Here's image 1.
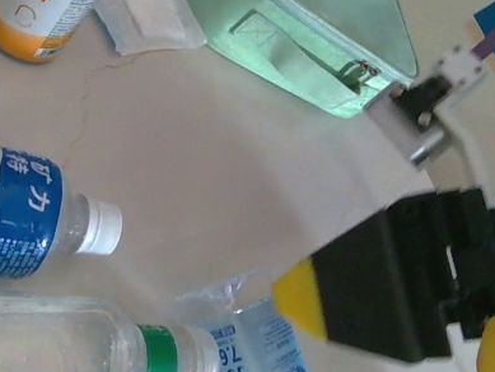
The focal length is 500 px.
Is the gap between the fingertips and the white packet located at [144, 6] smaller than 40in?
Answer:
Yes
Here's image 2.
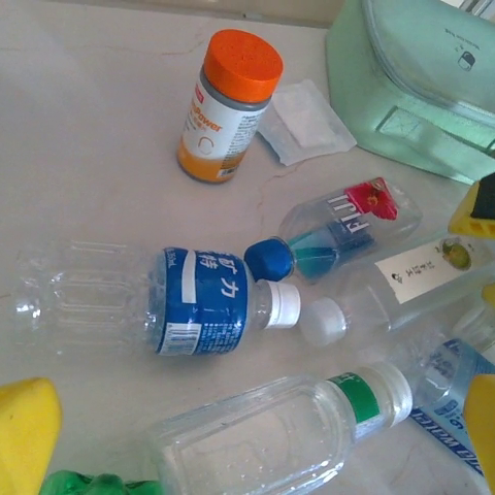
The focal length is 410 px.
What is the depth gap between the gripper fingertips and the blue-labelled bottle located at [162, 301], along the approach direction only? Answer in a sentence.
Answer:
Projected onto the approach axis, the distance from the fingertips to the blue-labelled bottle located at [162, 301] comes to 4.3in.
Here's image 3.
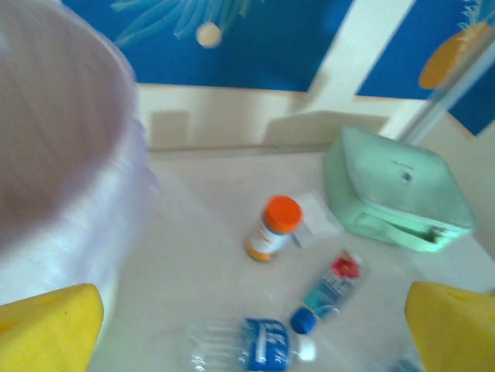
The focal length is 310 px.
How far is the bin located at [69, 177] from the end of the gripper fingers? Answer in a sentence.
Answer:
The separation between the fingertips and the bin located at [69, 177] measures 12.2in.
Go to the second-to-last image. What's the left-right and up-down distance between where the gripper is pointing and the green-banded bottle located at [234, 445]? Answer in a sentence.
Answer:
The lateral and vertical move bringing the gripper in line with the green-banded bottle located at [234, 445] is 0.5in left and 3.8in down.
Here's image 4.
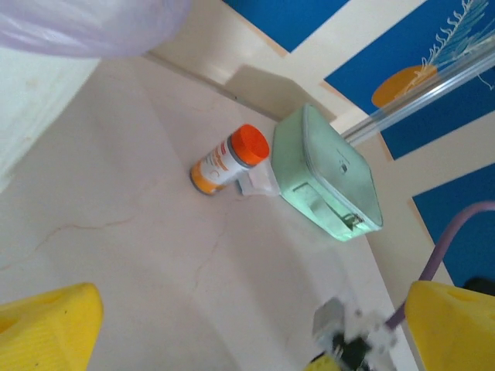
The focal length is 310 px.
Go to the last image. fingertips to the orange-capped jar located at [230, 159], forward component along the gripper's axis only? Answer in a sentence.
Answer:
The fingertips would draw level with the orange-capped jar located at [230, 159] after a forward move of 11.3in.
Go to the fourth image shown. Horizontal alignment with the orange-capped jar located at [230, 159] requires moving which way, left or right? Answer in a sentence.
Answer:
With respect to the fingers, the orange-capped jar located at [230, 159] is located on the left.
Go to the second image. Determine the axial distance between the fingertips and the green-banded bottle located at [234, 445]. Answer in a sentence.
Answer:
For the fingertips to be even with the green-banded bottle located at [234, 445], the arm must advance 2.5in.
